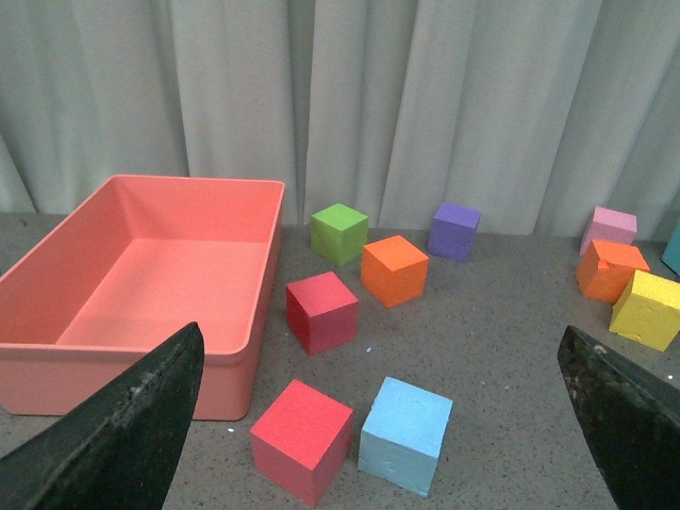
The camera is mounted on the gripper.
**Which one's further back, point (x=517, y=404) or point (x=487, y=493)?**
Point (x=517, y=404).

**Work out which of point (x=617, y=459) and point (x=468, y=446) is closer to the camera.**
Point (x=617, y=459).

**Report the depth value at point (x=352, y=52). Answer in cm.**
About 57.1cm.

